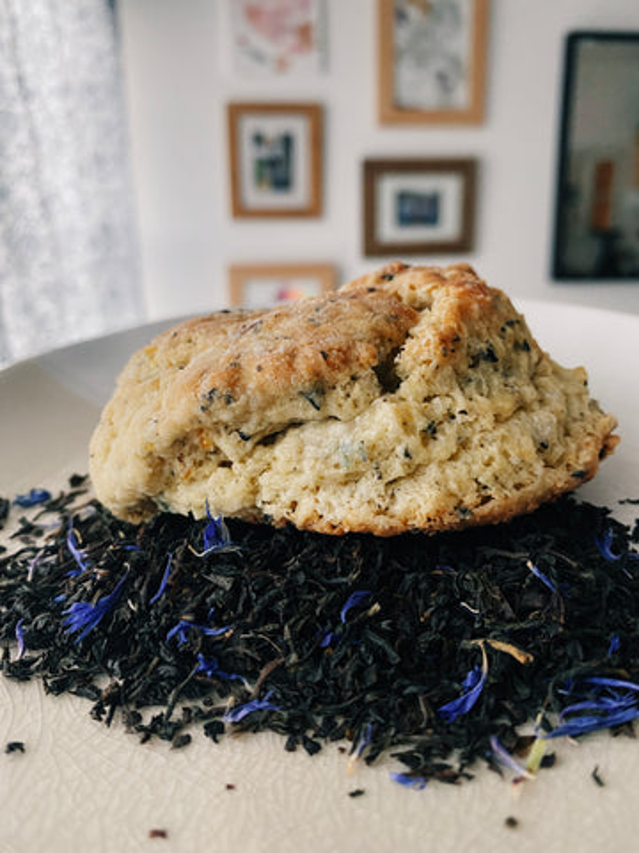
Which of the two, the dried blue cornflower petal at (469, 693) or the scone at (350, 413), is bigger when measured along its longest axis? That would be the scone.
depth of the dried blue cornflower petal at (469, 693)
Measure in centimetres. The dried blue cornflower petal at (469, 693) sits about 18.4 centimeters away.
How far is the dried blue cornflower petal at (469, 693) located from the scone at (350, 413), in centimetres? Estimated: 5.5 centimeters.
